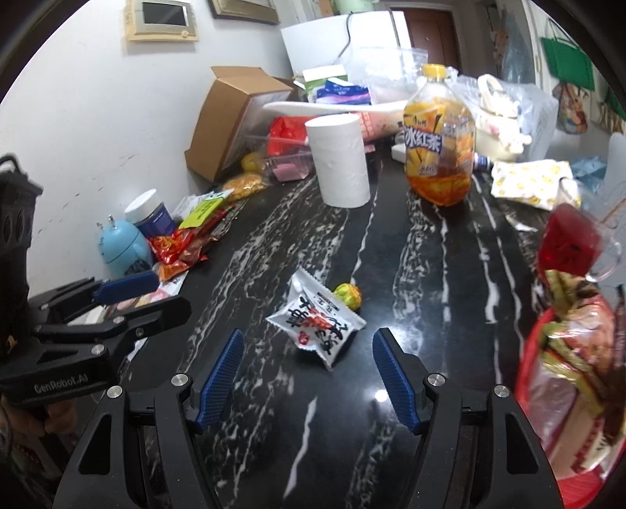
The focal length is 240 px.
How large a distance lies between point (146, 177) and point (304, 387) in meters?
0.481

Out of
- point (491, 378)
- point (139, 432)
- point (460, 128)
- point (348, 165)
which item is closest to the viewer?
point (139, 432)

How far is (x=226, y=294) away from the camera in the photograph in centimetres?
27.9

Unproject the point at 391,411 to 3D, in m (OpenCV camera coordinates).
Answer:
(0.063, 0.109, 0.152)

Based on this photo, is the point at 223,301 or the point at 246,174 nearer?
the point at 223,301

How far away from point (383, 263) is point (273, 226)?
0.581 feet

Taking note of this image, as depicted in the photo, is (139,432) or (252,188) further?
(252,188)

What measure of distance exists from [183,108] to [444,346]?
66.9 centimetres

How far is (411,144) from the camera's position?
28.0 centimetres

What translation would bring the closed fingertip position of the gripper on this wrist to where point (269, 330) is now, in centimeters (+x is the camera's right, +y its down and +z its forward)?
(-3.9, 2.6, 10.1)

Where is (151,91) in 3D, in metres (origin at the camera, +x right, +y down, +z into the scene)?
(-0.342, -0.384, 0.334)

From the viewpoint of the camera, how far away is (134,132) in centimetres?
33.4

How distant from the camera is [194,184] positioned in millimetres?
519

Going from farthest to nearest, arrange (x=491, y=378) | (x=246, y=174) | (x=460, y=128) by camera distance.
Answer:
(x=246, y=174)
(x=460, y=128)
(x=491, y=378)

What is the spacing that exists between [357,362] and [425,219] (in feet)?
0.686

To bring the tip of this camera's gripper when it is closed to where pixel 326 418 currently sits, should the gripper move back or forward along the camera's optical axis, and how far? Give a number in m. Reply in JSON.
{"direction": "forward", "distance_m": 0.031}

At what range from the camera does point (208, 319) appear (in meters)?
0.258

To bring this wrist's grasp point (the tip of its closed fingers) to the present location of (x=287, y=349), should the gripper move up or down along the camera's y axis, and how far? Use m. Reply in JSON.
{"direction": "down", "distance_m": 0.038}

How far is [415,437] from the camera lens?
0.131m

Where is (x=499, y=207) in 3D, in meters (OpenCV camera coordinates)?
(0.290, -0.090, 0.271)

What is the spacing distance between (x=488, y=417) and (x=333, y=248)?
251 mm

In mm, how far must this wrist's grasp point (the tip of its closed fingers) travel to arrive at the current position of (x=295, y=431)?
96

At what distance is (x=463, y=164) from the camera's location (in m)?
0.246

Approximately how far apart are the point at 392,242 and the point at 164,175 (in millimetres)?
476

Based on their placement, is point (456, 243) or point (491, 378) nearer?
point (491, 378)

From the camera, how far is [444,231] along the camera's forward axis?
266 mm

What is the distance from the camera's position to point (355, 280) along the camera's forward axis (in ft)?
0.820
